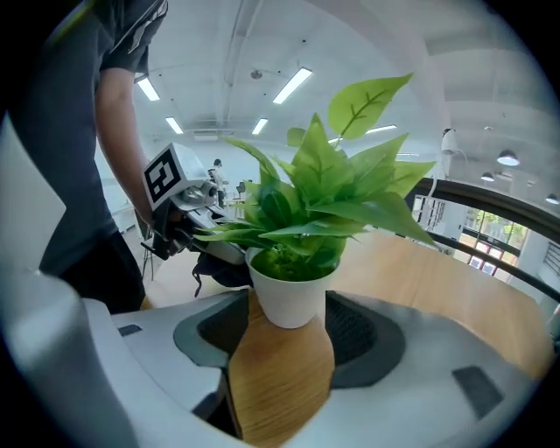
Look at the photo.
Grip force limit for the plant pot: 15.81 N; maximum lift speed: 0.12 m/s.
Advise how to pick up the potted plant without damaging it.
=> Grip the pot's sides gently, avoiding the leaves
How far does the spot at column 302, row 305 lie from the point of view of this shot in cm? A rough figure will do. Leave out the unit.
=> 13
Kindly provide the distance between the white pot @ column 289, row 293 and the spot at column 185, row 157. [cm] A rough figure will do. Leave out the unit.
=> 23
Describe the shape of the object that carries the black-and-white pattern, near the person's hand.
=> Cube-shaped
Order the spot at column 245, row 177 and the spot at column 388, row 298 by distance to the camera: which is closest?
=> spot at column 388, row 298
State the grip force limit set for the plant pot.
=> 15.81 N
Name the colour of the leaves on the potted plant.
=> Green
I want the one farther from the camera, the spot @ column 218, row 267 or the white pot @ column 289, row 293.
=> spot @ column 218, row 267
